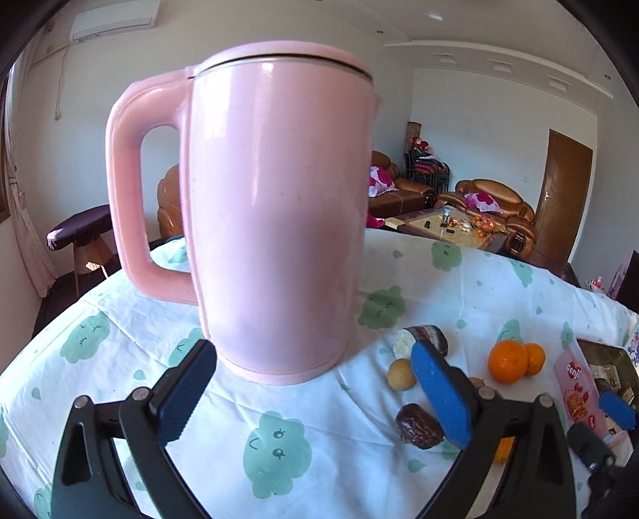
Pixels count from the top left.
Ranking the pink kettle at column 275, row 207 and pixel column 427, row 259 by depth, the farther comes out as pixel column 427, row 259.
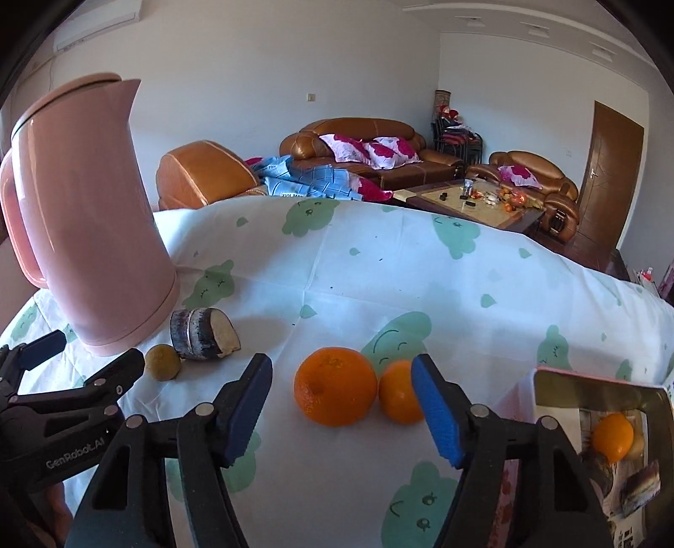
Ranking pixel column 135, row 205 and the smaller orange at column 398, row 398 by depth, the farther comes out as pixel column 135, row 205.
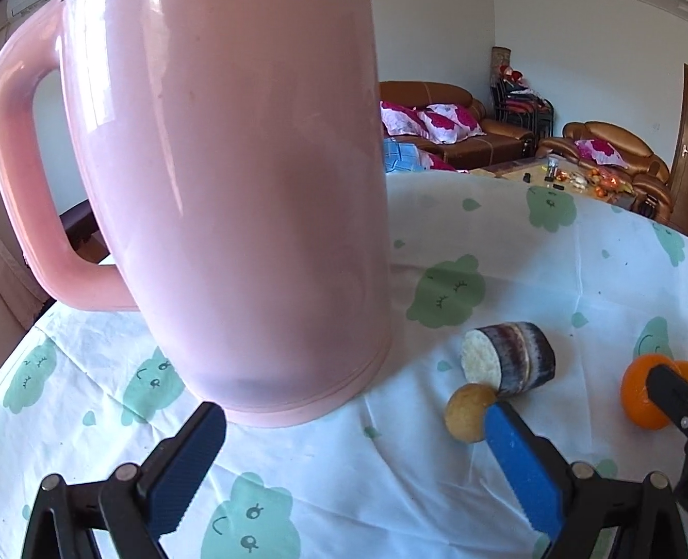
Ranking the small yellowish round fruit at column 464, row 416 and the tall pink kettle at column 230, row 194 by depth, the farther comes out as the small yellowish round fruit.
